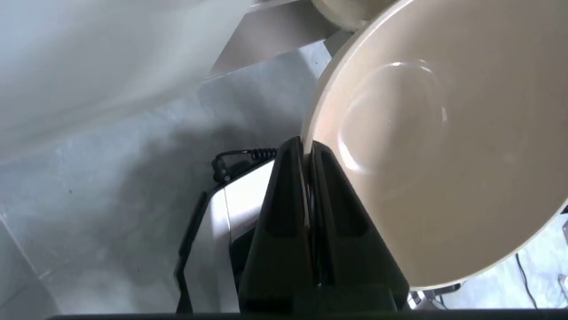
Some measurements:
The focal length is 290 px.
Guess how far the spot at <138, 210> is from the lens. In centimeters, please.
~63.2 centimeters
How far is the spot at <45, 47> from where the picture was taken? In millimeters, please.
~225 millimeters
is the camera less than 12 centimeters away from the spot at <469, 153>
no
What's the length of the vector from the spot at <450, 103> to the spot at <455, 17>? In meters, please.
~0.052 meters
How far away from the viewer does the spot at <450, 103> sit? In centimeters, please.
~17.4 centimeters
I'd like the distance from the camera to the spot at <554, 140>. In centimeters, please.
~15.0 centimeters
